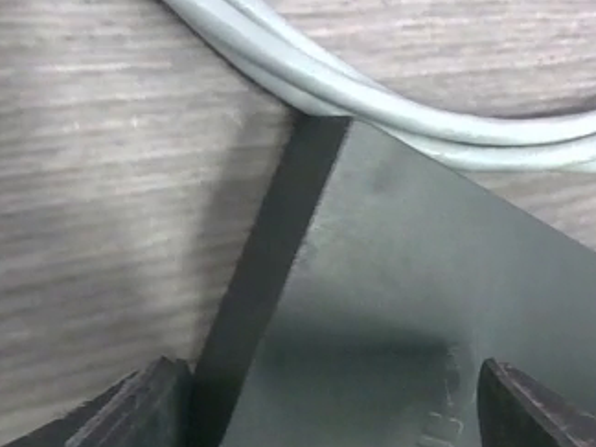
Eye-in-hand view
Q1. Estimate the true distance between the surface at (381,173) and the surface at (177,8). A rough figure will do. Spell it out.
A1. Five centimetres.

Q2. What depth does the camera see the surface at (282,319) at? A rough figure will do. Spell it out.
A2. Thirteen centimetres.

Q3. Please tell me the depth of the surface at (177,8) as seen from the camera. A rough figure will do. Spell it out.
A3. Fourteen centimetres.

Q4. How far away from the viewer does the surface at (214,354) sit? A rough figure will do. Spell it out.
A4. Fifteen centimetres.

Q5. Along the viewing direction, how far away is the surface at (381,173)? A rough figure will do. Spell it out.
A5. Fourteen centimetres.

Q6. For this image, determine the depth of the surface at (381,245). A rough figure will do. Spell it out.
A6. Fourteen centimetres.

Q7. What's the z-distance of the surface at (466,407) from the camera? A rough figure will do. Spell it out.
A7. Fifteen centimetres.

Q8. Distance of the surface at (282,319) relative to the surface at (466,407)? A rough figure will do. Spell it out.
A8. Five centimetres.

